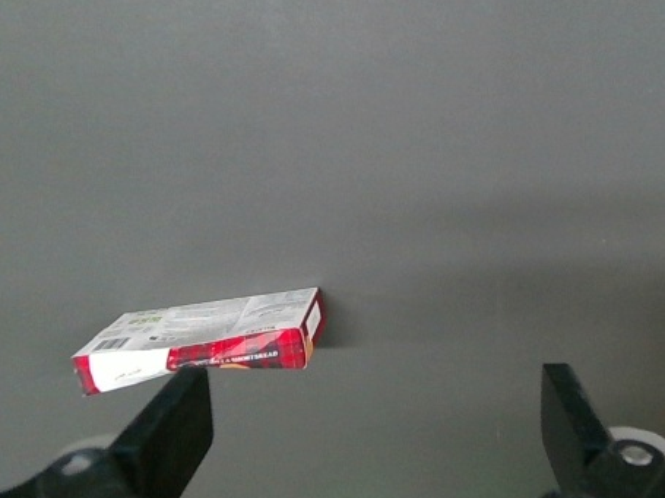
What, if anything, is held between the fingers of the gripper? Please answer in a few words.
Nothing is held.
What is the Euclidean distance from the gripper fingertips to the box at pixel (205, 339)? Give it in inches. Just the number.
16.0
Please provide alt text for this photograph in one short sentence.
A red and white box with a tartan pattern lies on a plain grey surface near two dark gripper fingers.
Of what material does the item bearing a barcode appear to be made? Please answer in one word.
Cardboard
